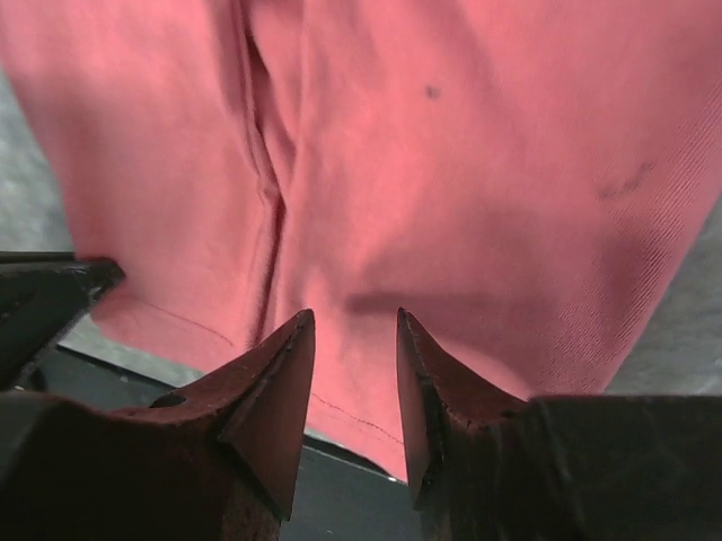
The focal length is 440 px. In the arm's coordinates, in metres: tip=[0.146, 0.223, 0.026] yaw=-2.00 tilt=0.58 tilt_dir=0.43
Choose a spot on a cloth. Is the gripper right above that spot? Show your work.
Cloth: pixel (494, 168)
Going straight down, the gripper lands at: (370, 305)
Offset right in the picture ~ 0.036 m
Offset up in the picture ~ 0.054 m
Picture right, in the arm's axes = (cos(yaw), sin(yaw)) = (cos(-2.00), sin(-2.00)) = (-0.416, -0.909)
Picture up, in the arm's axes = (-sin(yaw), cos(yaw)) = (0.909, -0.416)
Move = offset right * picture right + offset up * picture up = 0.036 * (-0.416, -0.909) + 0.054 * (0.909, -0.416) = (0.034, -0.055) m
New position = tip + move = (0.146, 0.223) + (0.034, -0.055) = (0.180, 0.168) m
Distance to move = sqrt(0.034**2 + (-0.055)**2) = 0.065 m
Lined up (within 0.02 m)? 0.065 >= 0.02, so no
